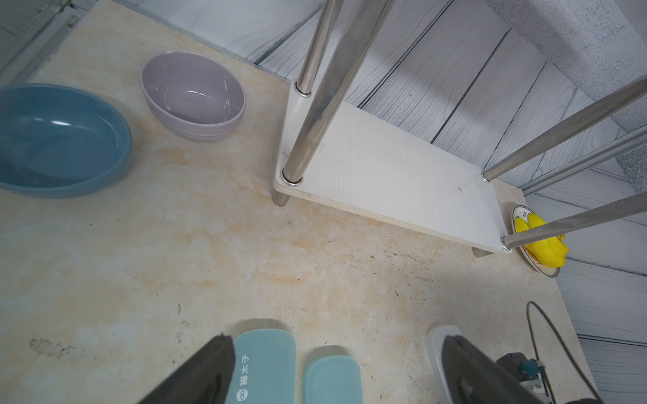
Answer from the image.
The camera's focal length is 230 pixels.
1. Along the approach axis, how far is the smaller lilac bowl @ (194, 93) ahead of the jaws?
Roughly 29.3cm ahead of the tips.
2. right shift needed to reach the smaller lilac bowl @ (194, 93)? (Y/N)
N
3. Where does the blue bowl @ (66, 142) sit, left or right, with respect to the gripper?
Left, I think.
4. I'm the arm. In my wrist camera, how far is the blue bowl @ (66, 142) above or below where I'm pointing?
Roughly 4.3cm up.
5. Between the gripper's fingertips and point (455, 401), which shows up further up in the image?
In the image, the gripper's fingertips appear further up.
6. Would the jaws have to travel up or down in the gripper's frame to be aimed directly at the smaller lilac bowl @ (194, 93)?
You'd move up.
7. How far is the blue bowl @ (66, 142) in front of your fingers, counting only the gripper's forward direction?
Approximately 19.1cm.
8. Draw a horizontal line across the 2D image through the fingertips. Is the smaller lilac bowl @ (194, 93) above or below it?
In the 2D image, the smaller lilac bowl @ (194, 93) is above the fingertips.
